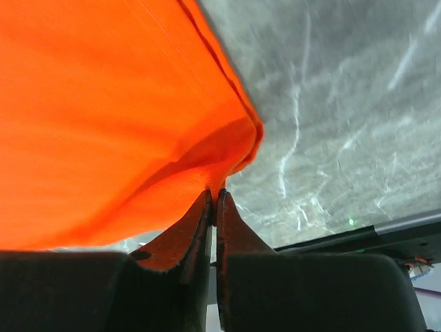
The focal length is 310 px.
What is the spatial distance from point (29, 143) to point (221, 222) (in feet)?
0.454

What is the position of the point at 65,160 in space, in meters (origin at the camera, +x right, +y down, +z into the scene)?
(-0.096, -0.003, 0.191)

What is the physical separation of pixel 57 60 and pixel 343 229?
0.778ft

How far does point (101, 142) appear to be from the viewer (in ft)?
0.578

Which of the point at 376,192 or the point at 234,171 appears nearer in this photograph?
the point at 234,171

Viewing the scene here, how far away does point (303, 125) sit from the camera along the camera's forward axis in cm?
16.4

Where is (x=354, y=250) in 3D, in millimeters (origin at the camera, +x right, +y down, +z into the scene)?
(118, 74, 269)

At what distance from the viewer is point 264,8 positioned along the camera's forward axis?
0.116 meters

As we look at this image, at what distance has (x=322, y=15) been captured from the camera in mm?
117

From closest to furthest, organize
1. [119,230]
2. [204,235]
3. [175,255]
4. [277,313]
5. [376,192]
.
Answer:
1. [277,313]
2. [175,255]
3. [204,235]
4. [376,192]
5. [119,230]

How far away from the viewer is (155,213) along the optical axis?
8.83 inches

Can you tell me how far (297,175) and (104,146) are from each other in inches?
4.73

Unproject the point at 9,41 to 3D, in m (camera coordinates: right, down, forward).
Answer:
(-0.088, -0.052, 0.128)

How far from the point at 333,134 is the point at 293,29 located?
2.73 inches

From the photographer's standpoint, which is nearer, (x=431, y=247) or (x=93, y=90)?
(x=93, y=90)

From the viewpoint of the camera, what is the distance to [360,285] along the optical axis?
0.032 m

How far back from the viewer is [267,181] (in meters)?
0.207

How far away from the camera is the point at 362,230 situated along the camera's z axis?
0.261 metres

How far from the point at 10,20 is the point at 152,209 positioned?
0.138 meters

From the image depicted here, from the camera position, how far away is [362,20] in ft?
0.386

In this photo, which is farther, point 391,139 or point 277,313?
point 391,139

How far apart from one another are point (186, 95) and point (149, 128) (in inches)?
1.24

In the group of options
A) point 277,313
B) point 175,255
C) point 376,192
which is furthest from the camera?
point 376,192
